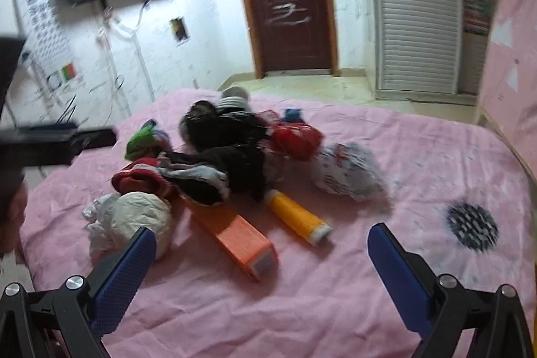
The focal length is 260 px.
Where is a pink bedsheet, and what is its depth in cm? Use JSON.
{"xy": [316, 338], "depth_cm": 11.2}
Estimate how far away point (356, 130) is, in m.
0.278
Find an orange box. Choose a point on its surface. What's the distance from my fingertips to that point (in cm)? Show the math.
Where the fingertips would meet: at (261, 228), depth ≈ 12.9 cm
Orange box: at (254, 254), depth ≈ 14.7 cm
Forward = object depth − fingertip depth = 14.7 − 12.9 = 1.8 cm
Right of the fingertips ≈ -0.4 cm
Down from the fingertips ≈ 2.2 cm
Total distance = √(forward² + right² + down²) = √(1.8² + (-0.4)² + 2.2²) = 2.9 cm
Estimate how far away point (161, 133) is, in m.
0.273
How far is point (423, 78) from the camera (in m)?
1.728
